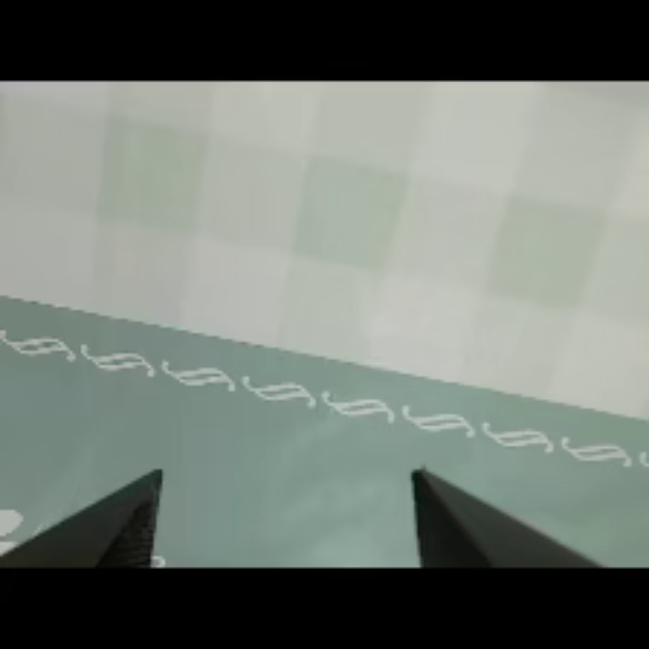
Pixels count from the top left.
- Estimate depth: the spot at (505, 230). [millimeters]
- Around 263 mm.
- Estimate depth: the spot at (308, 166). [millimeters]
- Around 257 mm.
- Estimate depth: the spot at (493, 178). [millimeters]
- Around 257 mm.
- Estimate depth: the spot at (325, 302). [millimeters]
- Around 272 mm.
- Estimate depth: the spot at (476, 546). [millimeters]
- Around 151 mm.
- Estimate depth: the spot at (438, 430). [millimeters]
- Around 287 mm.
